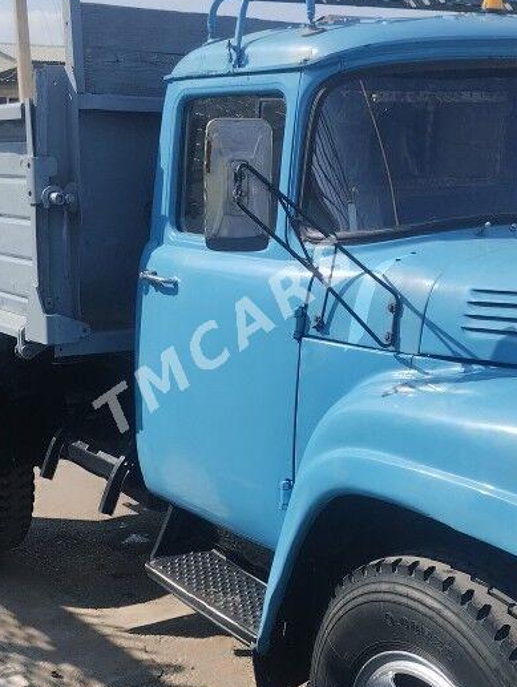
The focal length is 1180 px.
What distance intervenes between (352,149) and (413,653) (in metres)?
1.41

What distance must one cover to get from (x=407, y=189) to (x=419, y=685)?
1.36 metres

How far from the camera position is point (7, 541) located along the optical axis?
18.2 ft

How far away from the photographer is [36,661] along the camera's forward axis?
4555 mm

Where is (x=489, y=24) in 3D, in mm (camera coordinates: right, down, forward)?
(670, -922, 3500)

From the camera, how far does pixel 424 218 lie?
325cm

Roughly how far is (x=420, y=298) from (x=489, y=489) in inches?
27.8

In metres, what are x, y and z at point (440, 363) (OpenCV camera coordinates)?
(0.45, 0.05, 2.91)

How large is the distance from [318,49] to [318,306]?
0.71m

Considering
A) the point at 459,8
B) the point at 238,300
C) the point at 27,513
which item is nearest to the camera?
the point at 238,300

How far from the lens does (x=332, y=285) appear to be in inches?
126

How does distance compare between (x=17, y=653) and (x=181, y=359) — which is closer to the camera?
(x=181, y=359)

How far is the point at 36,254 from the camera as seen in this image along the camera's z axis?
416 centimetres

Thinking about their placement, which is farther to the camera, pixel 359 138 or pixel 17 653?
pixel 17 653

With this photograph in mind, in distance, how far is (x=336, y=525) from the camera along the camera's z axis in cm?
302

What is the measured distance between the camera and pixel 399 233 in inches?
126

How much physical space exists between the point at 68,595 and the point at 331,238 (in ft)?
8.95

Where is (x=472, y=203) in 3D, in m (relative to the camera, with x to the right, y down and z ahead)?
(0.59, -0.38, 3.31)

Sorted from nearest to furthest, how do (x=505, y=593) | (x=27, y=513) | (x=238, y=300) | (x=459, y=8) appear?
1. (x=505, y=593)
2. (x=238, y=300)
3. (x=459, y=8)
4. (x=27, y=513)

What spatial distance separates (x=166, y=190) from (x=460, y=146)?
1066 millimetres

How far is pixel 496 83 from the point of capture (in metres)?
3.42

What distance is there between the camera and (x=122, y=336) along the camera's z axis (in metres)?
4.30

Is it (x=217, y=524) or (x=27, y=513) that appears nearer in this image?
(x=217, y=524)
